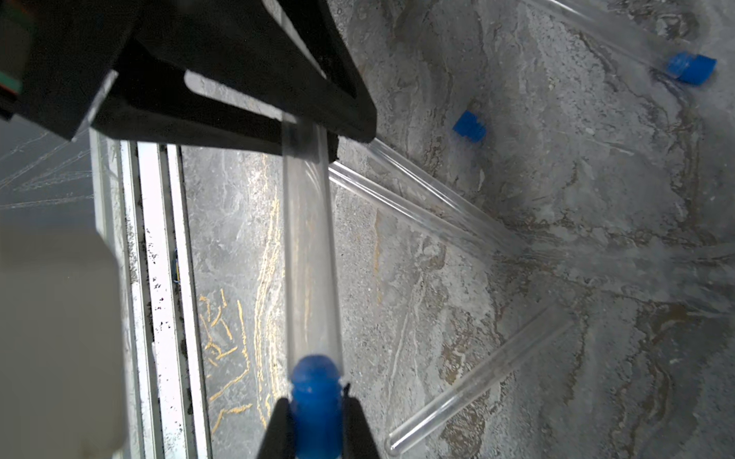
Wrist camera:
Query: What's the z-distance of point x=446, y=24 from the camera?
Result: Close to 276 mm.
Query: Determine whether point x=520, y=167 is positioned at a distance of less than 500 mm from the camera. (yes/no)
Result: yes
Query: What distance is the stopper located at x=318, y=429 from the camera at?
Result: Around 86 mm.
